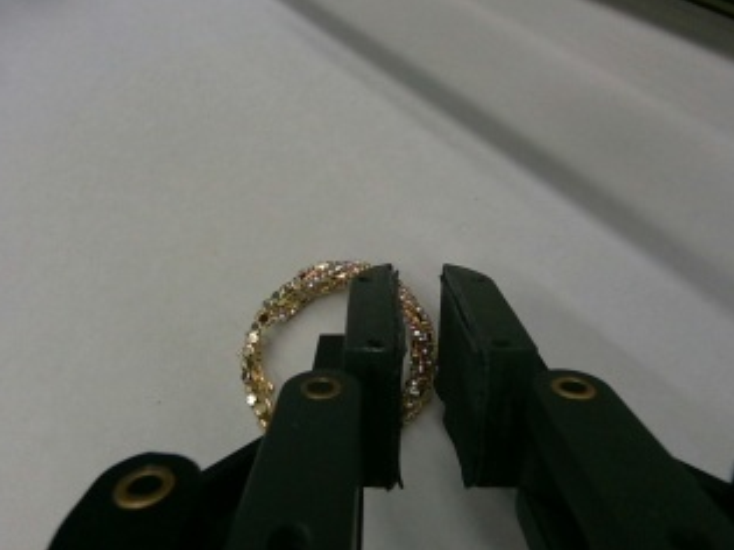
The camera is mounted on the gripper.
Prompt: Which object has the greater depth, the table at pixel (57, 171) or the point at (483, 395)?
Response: The table at pixel (57, 171).

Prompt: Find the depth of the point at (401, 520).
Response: Approximately 99 millimeters.

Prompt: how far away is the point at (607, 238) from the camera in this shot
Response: Approximately 122 millimeters.

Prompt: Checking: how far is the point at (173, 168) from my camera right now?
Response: Approximately 163 millimeters.

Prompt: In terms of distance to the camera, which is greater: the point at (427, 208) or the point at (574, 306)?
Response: The point at (427, 208).

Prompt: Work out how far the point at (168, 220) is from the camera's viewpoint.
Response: Approximately 152 millimeters.

